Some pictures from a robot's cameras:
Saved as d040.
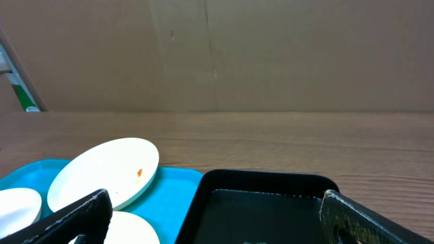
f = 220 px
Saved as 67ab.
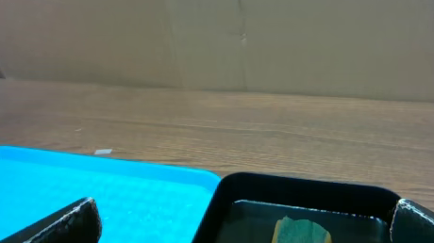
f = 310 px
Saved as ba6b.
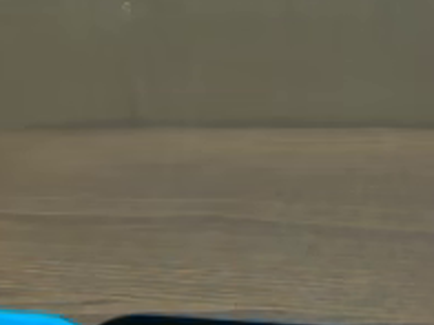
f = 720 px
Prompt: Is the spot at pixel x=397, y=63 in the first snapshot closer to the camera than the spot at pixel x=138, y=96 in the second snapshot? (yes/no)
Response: Yes

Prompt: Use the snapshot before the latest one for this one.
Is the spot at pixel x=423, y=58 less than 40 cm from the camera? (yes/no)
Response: No

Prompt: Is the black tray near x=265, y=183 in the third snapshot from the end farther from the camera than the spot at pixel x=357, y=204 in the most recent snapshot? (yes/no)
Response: No

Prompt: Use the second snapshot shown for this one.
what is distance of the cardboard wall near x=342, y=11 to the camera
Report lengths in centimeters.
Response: 51.2 cm

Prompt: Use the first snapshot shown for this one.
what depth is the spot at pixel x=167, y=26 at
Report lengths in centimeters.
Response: 58.0 cm

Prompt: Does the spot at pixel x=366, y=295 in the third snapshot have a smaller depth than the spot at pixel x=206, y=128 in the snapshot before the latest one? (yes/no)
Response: Yes

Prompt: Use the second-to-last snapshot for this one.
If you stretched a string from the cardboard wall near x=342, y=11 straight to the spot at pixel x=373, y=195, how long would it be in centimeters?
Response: 34.8 cm

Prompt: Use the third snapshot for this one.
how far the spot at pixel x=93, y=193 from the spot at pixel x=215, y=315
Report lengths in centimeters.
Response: 17.6 cm

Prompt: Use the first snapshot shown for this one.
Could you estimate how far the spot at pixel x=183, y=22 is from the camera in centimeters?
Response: 56.5 cm

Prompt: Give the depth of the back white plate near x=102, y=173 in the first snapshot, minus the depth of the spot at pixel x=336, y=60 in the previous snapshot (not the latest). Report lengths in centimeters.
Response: -14.5 cm

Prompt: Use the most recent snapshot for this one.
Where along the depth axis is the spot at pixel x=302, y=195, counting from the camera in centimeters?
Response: 52.7 cm

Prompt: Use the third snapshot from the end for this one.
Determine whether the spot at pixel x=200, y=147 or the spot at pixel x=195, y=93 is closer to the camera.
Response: The spot at pixel x=200, y=147

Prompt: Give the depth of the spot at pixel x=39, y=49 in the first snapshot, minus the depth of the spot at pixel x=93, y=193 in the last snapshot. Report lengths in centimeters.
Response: 19.6 cm

